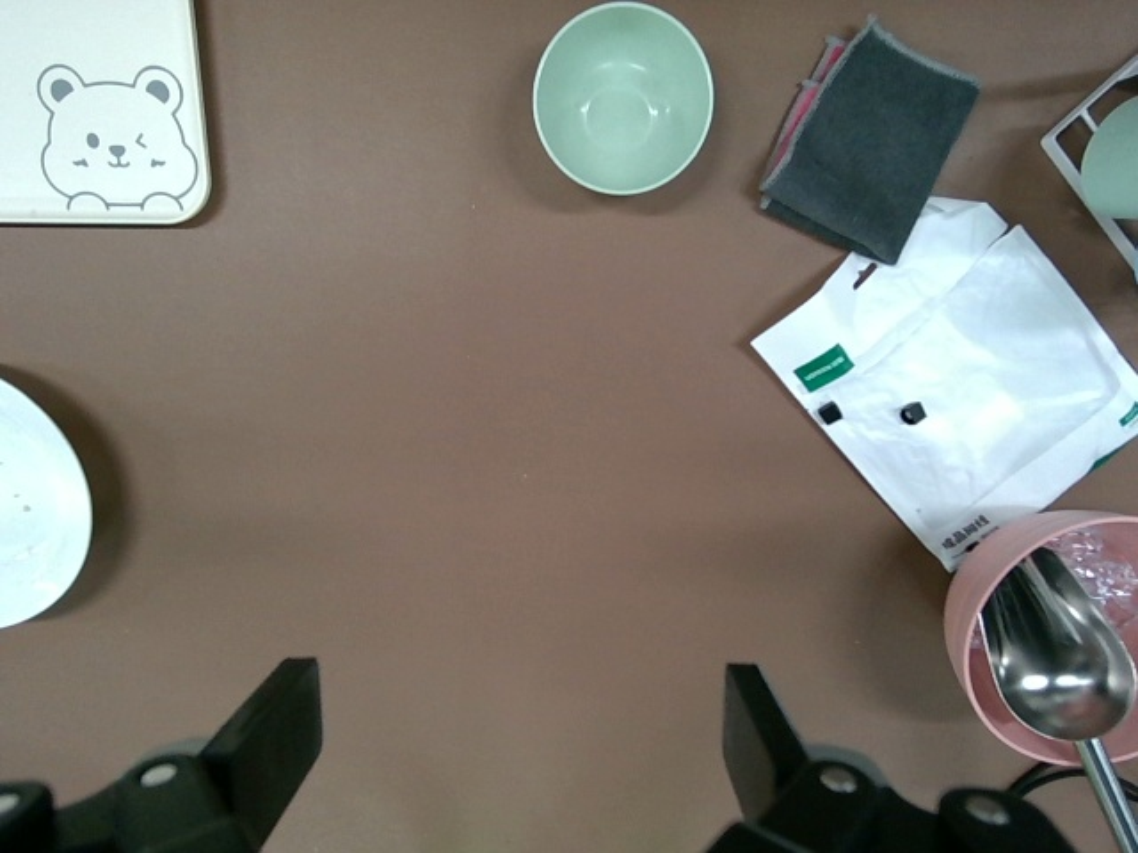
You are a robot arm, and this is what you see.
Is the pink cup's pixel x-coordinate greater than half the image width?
yes
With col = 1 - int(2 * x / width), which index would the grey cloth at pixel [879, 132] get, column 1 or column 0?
column 0
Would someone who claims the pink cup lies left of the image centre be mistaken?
yes
